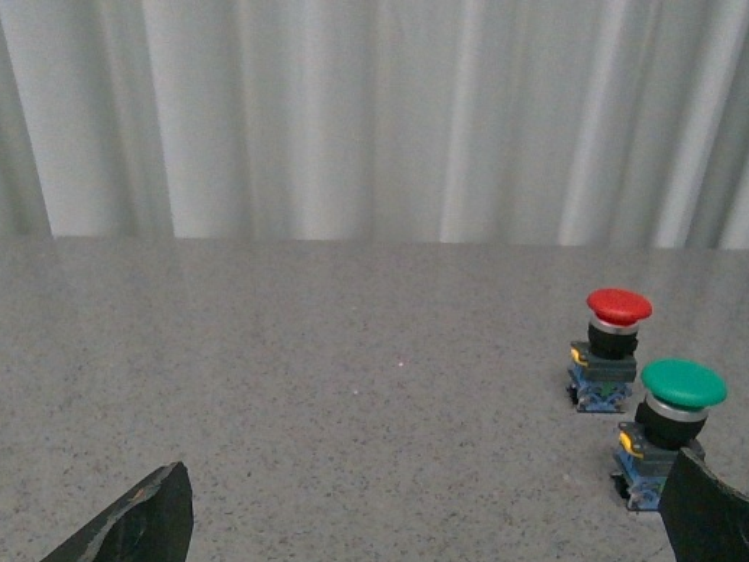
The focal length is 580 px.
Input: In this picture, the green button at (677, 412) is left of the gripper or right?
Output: For the green button at (677, 412), it's right.
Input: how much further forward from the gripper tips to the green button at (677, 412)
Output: Around 5.8 in to go.
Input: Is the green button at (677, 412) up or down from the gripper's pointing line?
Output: Move the gripper down.
